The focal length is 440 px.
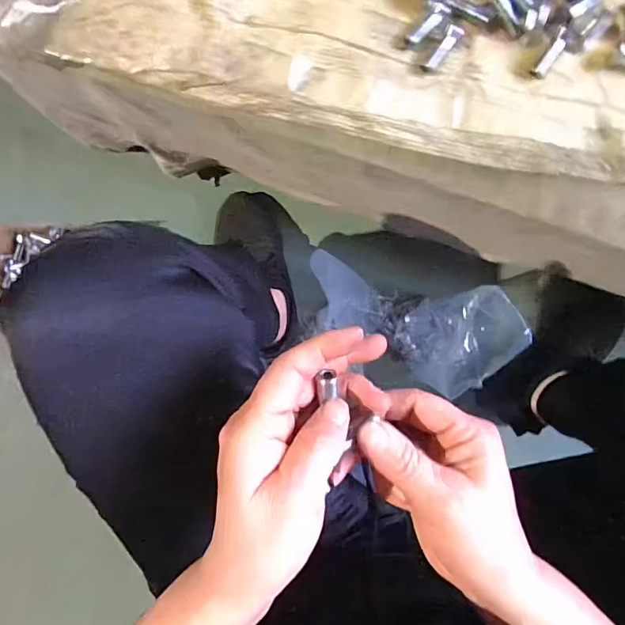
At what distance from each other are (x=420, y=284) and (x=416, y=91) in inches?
13.36

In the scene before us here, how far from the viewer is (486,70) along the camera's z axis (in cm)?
34.3

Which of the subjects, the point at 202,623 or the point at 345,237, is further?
the point at 345,237

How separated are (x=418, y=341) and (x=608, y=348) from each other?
0.279 metres

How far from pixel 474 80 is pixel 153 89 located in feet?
0.813

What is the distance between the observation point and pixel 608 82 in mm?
351

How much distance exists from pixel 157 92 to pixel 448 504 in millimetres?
350

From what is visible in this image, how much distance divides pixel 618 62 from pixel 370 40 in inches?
7.58

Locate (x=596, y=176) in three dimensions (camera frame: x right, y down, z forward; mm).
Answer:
(211, -101, 330)

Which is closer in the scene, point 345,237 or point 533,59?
point 533,59

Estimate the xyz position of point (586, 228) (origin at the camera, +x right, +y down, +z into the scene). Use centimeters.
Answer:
(23.4, -7.2, 38.0)

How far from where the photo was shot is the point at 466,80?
34.0 centimetres

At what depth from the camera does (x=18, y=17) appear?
1.122ft

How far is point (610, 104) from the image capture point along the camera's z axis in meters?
0.344

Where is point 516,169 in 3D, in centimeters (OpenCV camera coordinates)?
(15.7, -11.0, 34.3)

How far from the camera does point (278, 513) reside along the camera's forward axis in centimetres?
18.6

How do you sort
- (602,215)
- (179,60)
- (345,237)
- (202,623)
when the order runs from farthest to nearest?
(345,237) > (602,215) > (179,60) > (202,623)

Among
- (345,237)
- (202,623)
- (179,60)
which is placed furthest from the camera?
(345,237)

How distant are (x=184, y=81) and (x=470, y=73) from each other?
0.217 metres

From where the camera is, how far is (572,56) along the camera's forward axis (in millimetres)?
348

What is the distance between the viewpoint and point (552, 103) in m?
0.342

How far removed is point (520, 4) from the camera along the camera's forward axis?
13.38 inches

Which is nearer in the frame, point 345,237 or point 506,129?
point 506,129
